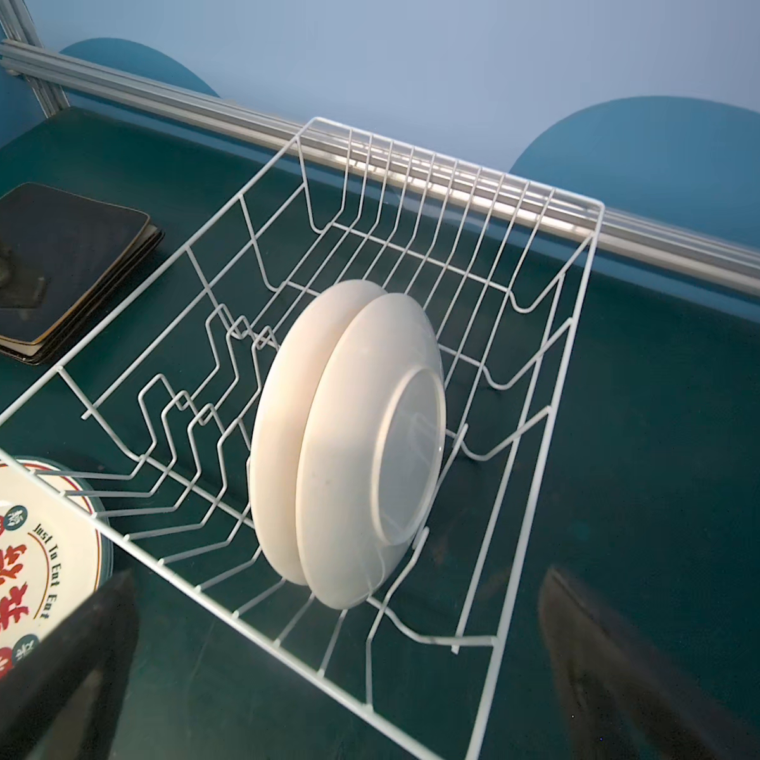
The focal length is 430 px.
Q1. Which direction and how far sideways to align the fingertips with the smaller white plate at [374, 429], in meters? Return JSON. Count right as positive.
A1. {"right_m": 0.028}

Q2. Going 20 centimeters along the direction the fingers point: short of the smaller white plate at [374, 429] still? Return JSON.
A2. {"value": false}

